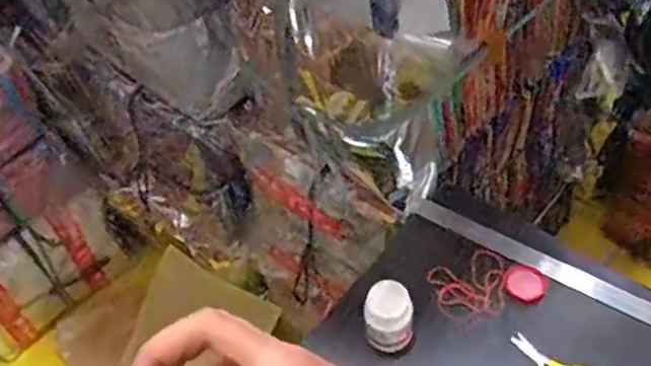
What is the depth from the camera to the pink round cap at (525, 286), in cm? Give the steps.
Edges: (504, 277), (545, 291)
Real span across the line of sight ≈ 5.8 cm
Span in the image = √((545 - 504)² + (291 - 277)²) = 43 px
Focal length ≈ 690 px
Distance = focal length × real span / span in the image = 690 × 5.8 / 43 = 93.1 cm
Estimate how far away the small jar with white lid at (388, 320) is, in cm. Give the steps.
Edges: (388, 279), (388, 353)
Real span across the line of sight ≈ 9.2 cm
Span in the image = 353 - 279 = 74 px
Distance = focal length × real span / span in the image = 690 × 9.2 / 74 = 85.8 cm
